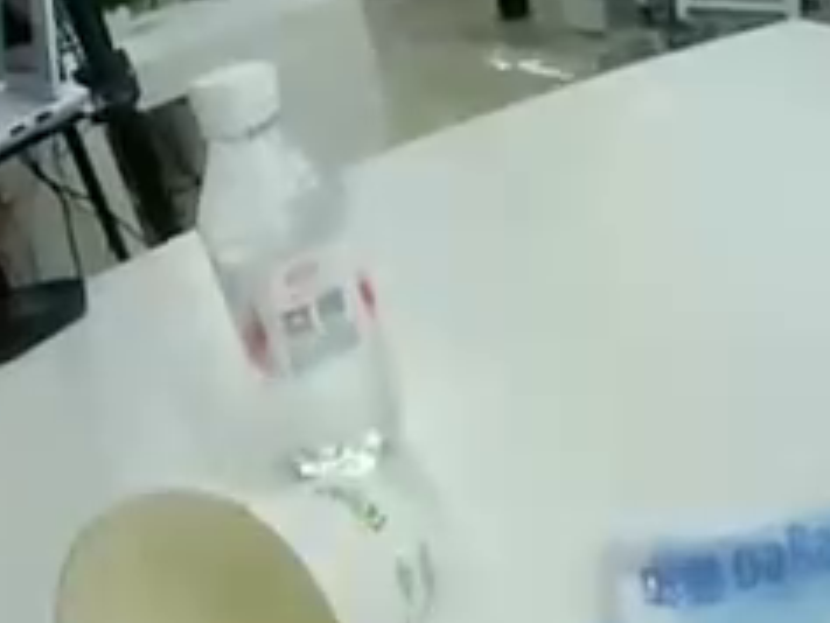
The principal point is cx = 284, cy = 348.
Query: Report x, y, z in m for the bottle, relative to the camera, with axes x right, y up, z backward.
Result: (-0.030, 0.047, -0.258)
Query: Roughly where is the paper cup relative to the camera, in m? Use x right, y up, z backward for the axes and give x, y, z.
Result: (-0.031, -0.048, -0.136)
